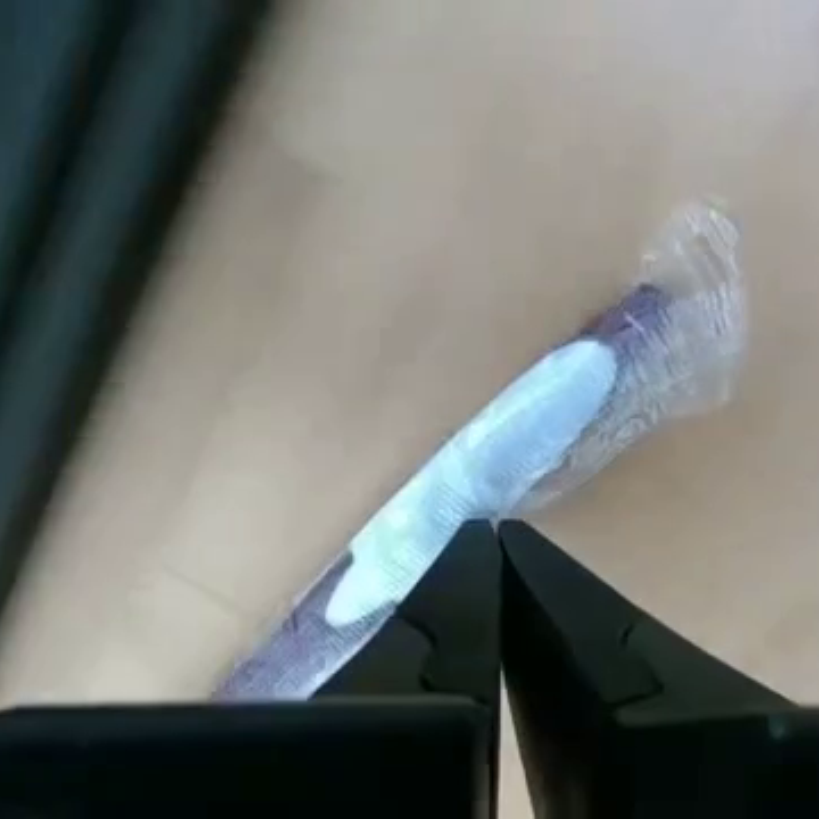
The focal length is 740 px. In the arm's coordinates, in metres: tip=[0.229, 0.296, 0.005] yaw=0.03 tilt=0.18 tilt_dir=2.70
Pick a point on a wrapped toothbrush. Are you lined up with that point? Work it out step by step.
Wrapped toothbrush: pixel (510, 444)
Where the gripper would land: (495, 516)
Gap right in the picture ≈ 0.002 m
Gap up in the picture ≈ 0.013 m
Picture right, in the arm's axes = (cos(yaw), sin(yaw)) = (cos(0.03), sin(0.03)) = (1.000, 0.030)
Picture up, in the arm's axes = (-sin(yaw), cos(yaw)) = (-0.030, 1.000)
Move = gap right × picture right + gap up × picture up = 0.002 × (1.000, 0.030) + 0.013 × (-0.030, 1.000) = (0.002, 0.013) m
Target = tip + move = (0.229, 0.296) + (0.002, 0.013) = (0.231, 0.309) m
Length of the move = √(0.002² + 0.013²) = 0.013 m
Lined up (within 0.02 m)? 0.013 < 0.02, so yes
